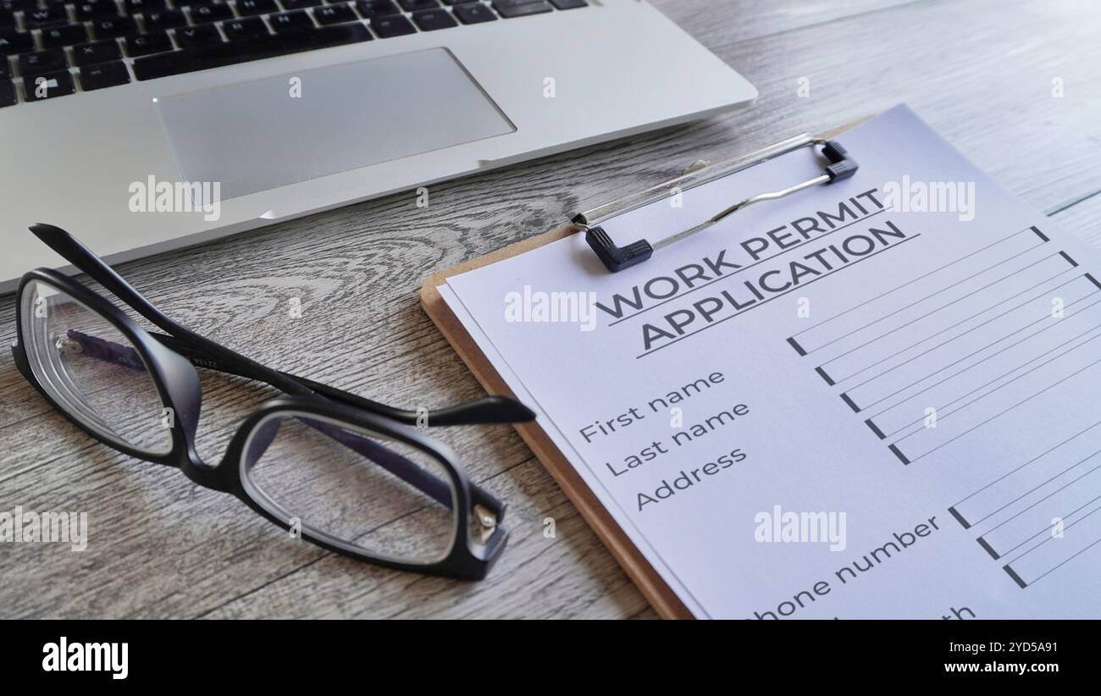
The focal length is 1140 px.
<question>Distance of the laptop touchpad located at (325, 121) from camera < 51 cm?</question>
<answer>yes</answer>
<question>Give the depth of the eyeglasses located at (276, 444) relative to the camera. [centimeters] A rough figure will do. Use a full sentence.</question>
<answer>The eyeglasses located at (276, 444) appears at a camera distance of 30 cm.</answer>
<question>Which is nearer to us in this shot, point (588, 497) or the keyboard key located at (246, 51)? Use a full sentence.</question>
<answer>Of point (588, 497) and the keyboard key located at (246, 51), nearest the camera position is point (588, 497).</answer>
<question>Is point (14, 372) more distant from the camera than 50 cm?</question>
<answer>no</answer>
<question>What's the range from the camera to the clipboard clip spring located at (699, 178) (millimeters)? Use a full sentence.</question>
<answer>In this image, the depth of the clipboard clip spring located at (699, 178) is roughly 382 mm.</answer>
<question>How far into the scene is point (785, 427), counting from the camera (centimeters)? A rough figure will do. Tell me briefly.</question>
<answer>Along the camera's viewing axis, point (785, 427) is 32 cm out.</answer>
